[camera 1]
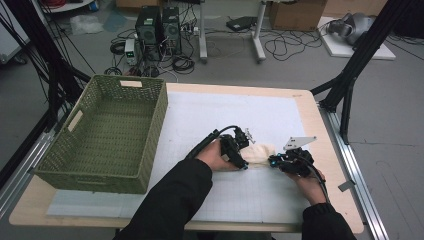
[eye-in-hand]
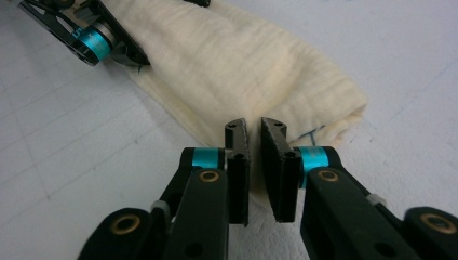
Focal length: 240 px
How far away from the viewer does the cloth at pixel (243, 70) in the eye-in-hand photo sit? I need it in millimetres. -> About 124 millimeters.
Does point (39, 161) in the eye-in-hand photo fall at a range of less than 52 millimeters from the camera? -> No.
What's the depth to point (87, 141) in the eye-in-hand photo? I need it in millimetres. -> About 125 millimeters.
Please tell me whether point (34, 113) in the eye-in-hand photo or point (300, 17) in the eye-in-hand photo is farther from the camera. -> Point (300, 17) in the eye-in-hand photo.
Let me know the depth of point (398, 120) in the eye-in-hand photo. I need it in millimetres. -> About 126 millimeters.
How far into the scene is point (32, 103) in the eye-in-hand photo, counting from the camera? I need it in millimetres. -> About 136 millimeters.
